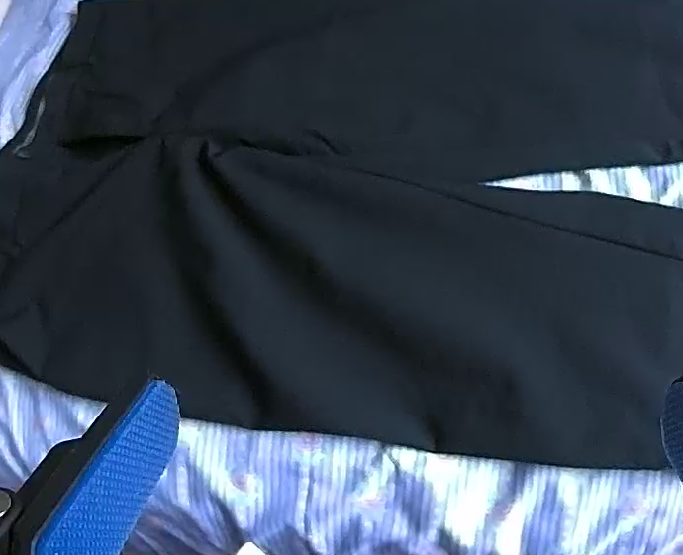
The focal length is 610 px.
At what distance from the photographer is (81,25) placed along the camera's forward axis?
64.3 cm

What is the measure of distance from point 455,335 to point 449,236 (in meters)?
0.08

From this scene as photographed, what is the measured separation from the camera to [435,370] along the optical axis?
440mm

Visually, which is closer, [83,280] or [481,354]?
[481,354]

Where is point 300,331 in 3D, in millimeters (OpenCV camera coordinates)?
(-31, 41, 460)

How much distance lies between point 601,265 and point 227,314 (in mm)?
291

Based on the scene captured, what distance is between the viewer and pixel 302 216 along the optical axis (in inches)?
18.84

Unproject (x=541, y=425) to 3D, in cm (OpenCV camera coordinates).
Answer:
(14.0, 11.0, 41.2)

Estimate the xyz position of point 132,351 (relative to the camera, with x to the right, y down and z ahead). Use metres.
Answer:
(-0.173, 0.064, 0.482)

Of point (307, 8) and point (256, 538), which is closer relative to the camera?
point (256, 538)

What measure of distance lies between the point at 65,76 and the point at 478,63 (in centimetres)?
45.1

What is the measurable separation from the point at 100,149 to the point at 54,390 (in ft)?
0.75

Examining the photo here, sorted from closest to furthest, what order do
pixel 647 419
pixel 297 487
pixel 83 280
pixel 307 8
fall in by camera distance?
pixel 647 419 < pixel 297 487 < pixel 83 280 < pixel 307 8

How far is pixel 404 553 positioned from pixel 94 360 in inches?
11.53

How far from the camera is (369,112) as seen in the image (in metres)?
0.51

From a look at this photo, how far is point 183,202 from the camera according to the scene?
49.5 centimetres

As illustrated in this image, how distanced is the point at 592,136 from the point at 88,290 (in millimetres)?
455

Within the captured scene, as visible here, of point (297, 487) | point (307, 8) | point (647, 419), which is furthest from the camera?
point (307, 8)

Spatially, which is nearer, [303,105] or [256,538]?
[256,538]

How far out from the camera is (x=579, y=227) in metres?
0.45

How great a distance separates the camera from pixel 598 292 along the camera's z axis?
431 millimetres

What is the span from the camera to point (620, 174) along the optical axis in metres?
0.46

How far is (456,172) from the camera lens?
481mm
